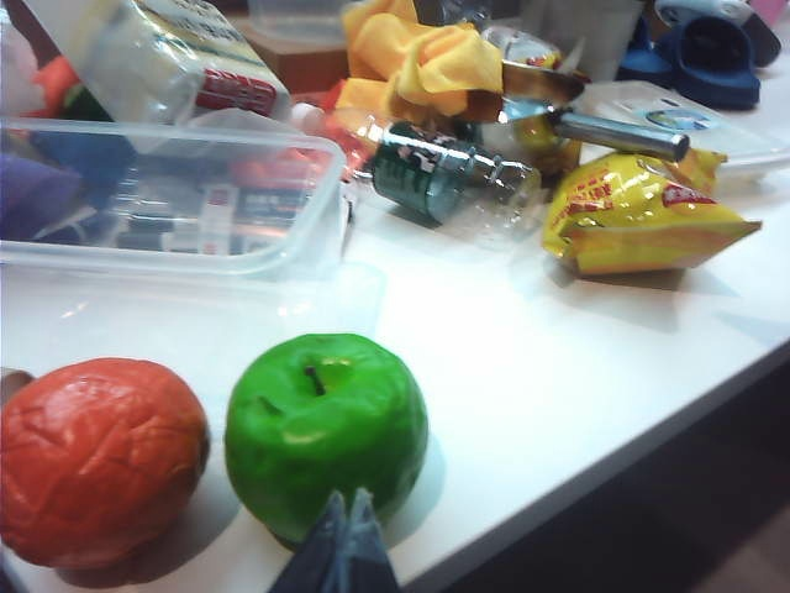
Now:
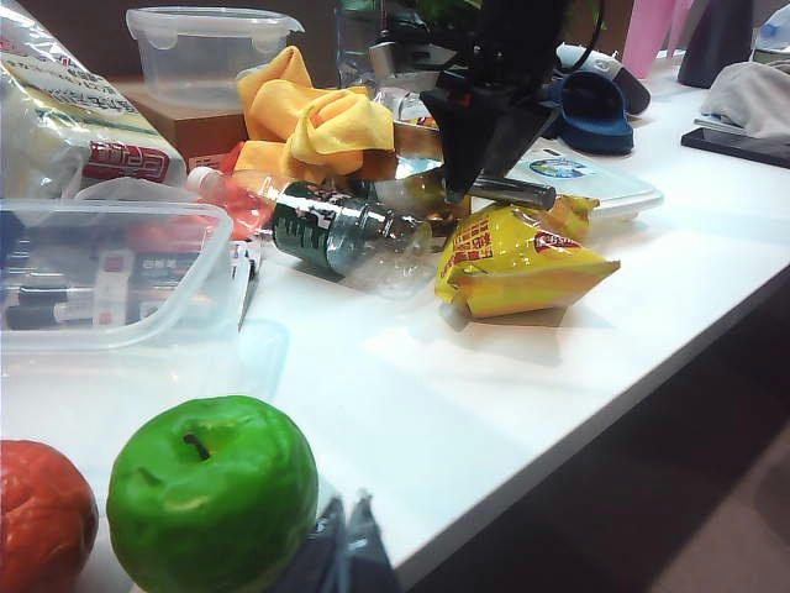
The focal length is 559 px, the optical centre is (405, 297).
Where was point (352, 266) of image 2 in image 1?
[451, 213]
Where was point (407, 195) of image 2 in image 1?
[516, 140]
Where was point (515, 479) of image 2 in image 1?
[628, 448]
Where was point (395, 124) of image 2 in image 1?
[504, 64]
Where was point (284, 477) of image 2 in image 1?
[401, 419]
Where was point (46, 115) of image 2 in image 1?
[163, 40]
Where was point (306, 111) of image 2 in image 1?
[416, 47]
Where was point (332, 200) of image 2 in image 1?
[438, 142]
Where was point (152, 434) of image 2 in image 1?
[270, 364]
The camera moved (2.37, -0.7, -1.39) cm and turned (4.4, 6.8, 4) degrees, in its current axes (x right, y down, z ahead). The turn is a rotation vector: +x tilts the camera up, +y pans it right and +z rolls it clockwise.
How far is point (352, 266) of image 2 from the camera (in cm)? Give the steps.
Match in image 1: (451, 213)
Lens distortion: small
Corrected for the turn = (451, 213) rotated by (-4.4, -6.8, -4) degrees = (380, 256)
Shift in x = 380 − 352 = 28 px
Pixels from centre = 380 − 405 = -25 px
Depth = (focal length × move right − pixels from centre × move ahead) / shift = (559 × 2.37 − (-25) × (-1.39)) / 28 = (1324.83 − 34.75) / 28 = 1290.08 / 28 = 46.1 cm
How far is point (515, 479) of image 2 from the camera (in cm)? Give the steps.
Match in image 1: (628, 448)
Lens distortion: small
Corrected for the turn = (628, 448) rotated by (-4.4, -6.8, -4) degrees = (569, 474)
Shift in x = 569 − 515 = 54 px
Pixels from centre = 569 − 405 = 164 px
Depth = (focal length × move right − pixels from centre × move ahead) / shift = (559 × 2.37 − 164 × (-1.39)) / 54 = (1324.83 − (-227.96)) / 54 = 1552.79 / 54 = 28.8 cm
